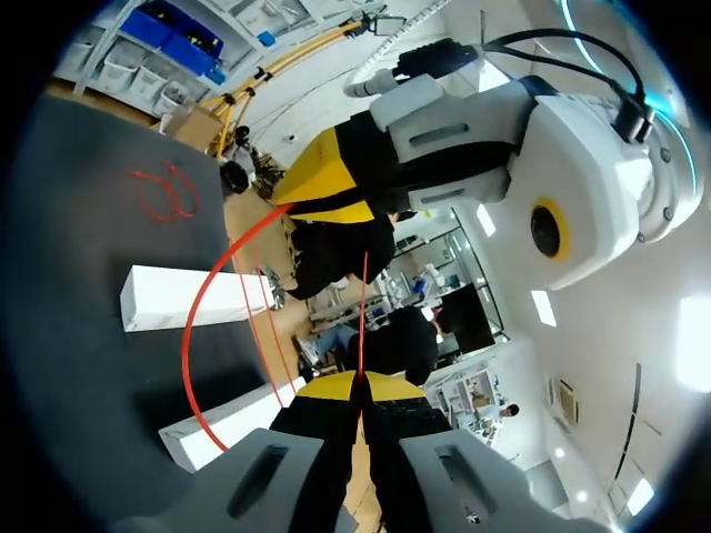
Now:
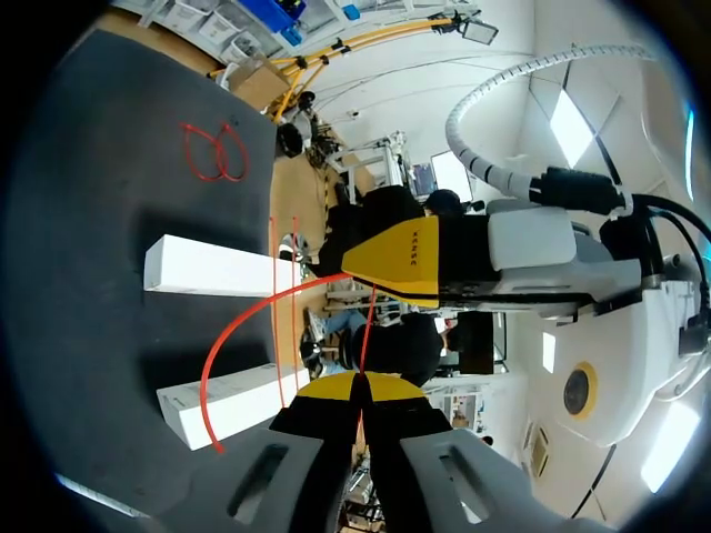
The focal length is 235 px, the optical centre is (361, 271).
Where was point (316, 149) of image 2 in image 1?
[262, 181]
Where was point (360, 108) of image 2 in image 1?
[294, 131]
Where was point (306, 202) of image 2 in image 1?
[265, 234]
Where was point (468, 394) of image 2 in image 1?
[478, 373]
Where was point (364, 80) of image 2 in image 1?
[292, 102]
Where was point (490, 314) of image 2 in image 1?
[474, 289]
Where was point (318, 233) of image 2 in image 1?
[284, 262]
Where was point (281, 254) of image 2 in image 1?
hidden
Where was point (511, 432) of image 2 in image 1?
[534, 393]
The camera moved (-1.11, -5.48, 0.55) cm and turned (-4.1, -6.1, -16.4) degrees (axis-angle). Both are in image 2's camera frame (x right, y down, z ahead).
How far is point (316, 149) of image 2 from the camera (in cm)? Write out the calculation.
In image 1: (262, 181)
Lens distortion: too large to triangulate
Depth by eye ≈ 220.3 cm
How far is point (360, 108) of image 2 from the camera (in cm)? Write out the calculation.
In image 1: (294, 131)
Lens distortion: too large to triangulate
Depth by eye ≈ 225.1 cm
